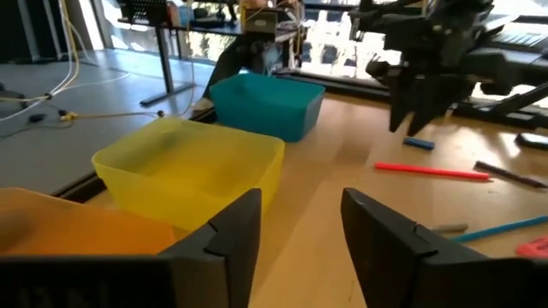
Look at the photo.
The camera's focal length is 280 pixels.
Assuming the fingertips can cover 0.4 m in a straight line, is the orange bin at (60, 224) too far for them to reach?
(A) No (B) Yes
A
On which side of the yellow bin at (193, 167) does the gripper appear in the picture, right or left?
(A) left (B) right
B
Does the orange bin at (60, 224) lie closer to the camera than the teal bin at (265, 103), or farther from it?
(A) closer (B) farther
A
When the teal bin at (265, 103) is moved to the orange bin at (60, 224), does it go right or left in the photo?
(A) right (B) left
B
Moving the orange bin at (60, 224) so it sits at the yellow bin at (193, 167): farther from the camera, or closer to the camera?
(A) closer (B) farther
B
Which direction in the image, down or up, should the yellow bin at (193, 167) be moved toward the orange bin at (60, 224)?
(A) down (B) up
A
